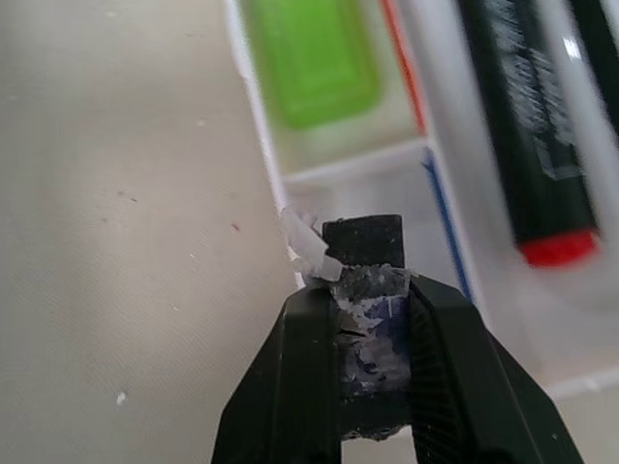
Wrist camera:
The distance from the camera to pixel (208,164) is 13.8 centimeters.
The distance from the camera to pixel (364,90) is 12.7 centimeters.
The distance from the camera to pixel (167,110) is 14.2 centimeters.
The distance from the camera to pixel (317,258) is 9.1 centimeters.
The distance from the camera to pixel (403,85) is 12.9 centimeters.
